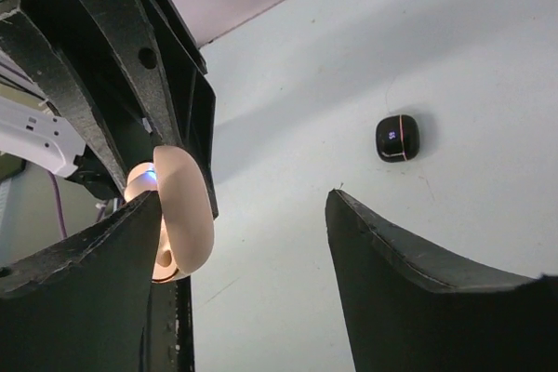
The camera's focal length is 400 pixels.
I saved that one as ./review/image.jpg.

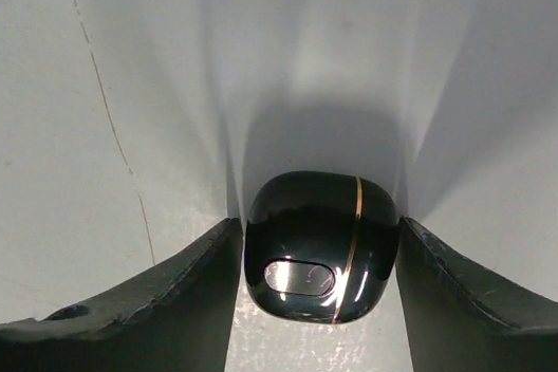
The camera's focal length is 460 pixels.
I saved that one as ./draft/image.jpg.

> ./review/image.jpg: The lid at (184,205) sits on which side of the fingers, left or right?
Left.
